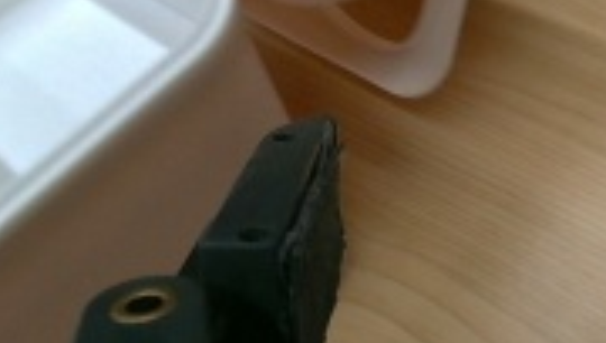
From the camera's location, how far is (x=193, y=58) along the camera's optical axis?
0.574 feet

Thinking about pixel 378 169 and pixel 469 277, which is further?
pixel 378 169

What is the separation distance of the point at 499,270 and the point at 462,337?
0.092 feet

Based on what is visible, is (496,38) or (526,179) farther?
(496,38)

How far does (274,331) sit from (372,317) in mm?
198

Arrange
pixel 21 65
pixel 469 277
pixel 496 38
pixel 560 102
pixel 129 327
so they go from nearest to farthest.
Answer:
pixel 129 327 < pixel 21 65 < pixel 469 277 < pixel 560 102 < pixel 496 38

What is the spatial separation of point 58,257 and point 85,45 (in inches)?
3.07

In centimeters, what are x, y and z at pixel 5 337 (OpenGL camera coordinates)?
(-6.5, -3.7, -18.2)

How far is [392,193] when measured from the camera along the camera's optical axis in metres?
0.294

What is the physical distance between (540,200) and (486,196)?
0.82 inches

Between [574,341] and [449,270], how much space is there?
0.051 m

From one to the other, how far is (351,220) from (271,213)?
216 millimetres

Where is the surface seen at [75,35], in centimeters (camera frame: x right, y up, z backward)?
(-6.8, 4.2, -23.7)

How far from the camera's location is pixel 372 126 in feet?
1.041

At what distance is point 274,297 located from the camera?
0.073 meters

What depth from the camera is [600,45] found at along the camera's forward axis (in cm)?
30.1

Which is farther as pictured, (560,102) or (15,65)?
(560,102)

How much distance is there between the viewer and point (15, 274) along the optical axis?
0.173m

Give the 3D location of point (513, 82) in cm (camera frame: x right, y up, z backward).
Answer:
(9.1, 3.8, -30.6)

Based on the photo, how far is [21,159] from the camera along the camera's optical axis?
0.694 ft

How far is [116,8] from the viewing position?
237 mm

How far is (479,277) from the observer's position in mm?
261

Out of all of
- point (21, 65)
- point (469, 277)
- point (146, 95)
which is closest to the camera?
point (146, 95)
